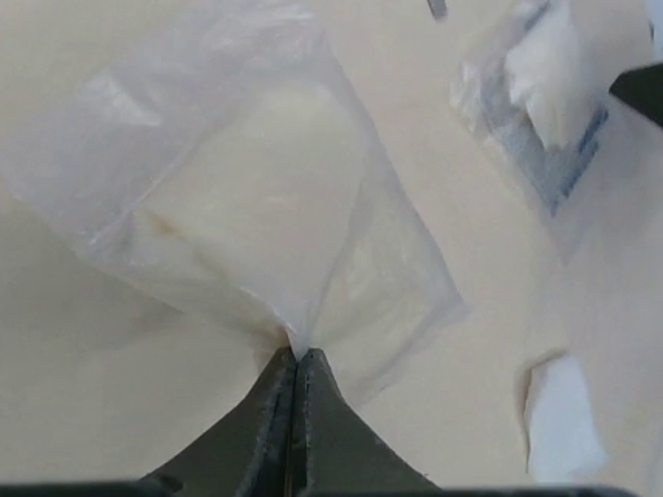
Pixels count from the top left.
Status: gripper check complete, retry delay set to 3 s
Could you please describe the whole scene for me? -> Dark gripper jaws are closed on the edge of a translucent plastic bag or sheet lying on a pale, cream-coloured surface. At the upper right is a small clear packet with something white inside and blue markings, and a small white item lies at the lower right. The image is a little blurry.
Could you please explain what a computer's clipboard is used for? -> It temporarily holds copied or cut content so that it can be pasted somewhere else.
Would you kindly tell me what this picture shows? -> It shows a dark gripper pinching a translucent plastic bag or sheet on a pale surface, with a couple of smaller whitish items nearby.
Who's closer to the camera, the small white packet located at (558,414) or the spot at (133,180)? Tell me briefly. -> the spot at (133,180)
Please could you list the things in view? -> I can see dark gripper jaws, a translucent plastic bag or sheet, a clear packet with white contents and blue markings, a small white item, part of a small grey object at the top edge, and a pale surface.
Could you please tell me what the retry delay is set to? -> It is set to 3 s.
